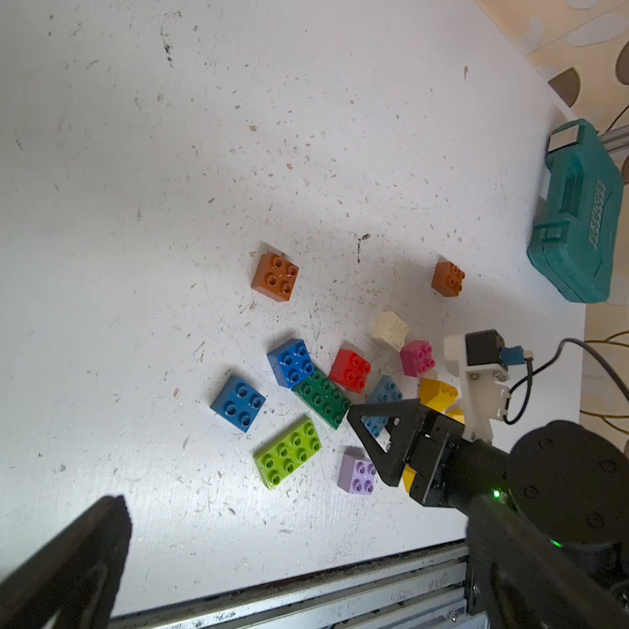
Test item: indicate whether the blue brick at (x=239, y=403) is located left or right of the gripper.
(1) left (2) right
(1) left
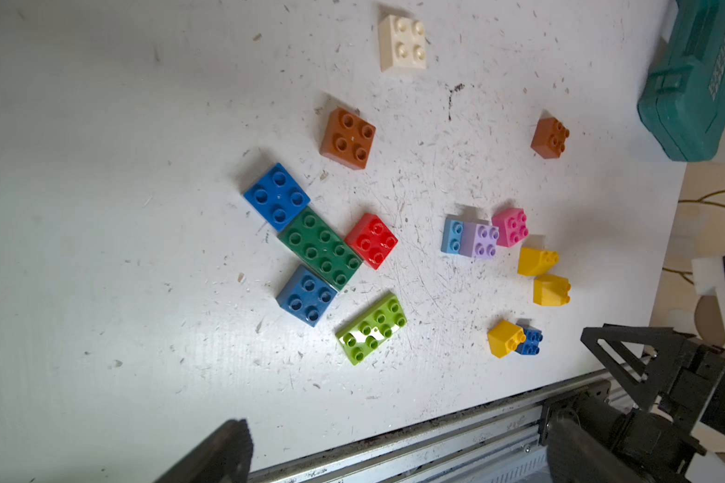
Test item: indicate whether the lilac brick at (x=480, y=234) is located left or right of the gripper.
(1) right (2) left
(1) right
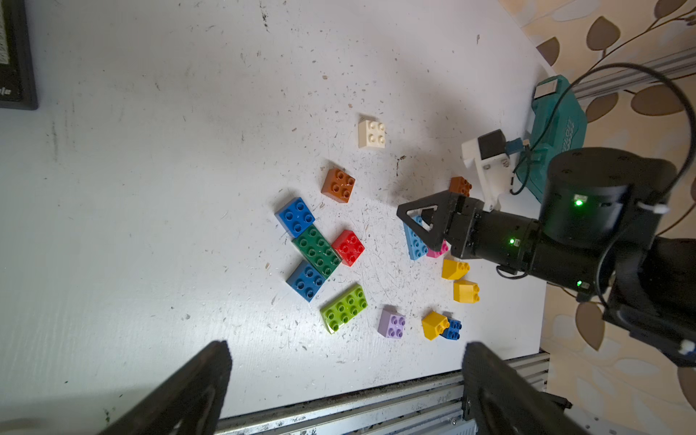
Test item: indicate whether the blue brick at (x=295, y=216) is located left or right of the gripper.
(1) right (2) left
(2) left
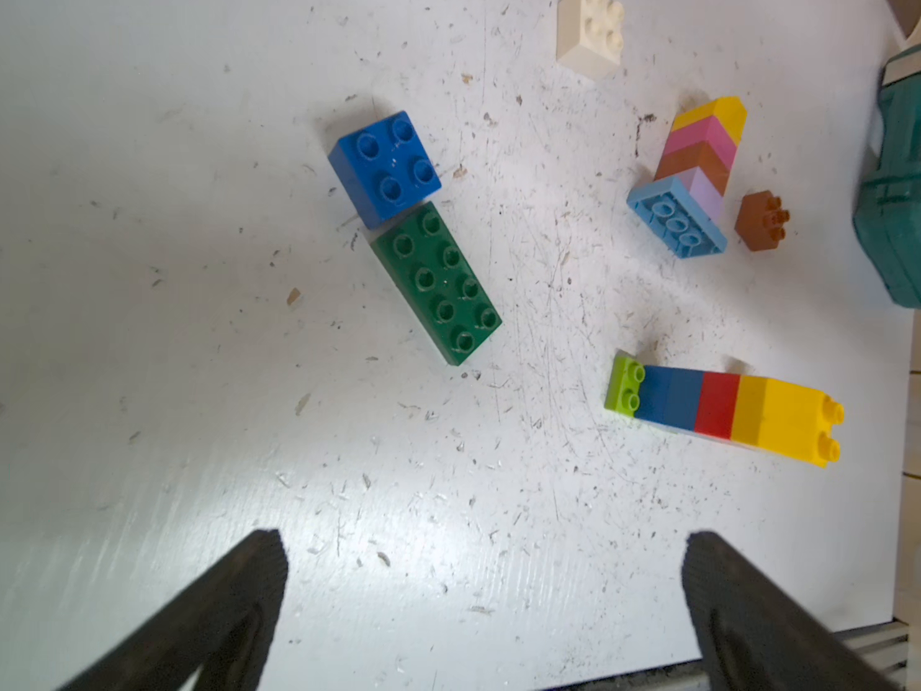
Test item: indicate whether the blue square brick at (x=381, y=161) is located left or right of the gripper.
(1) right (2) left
(2) left
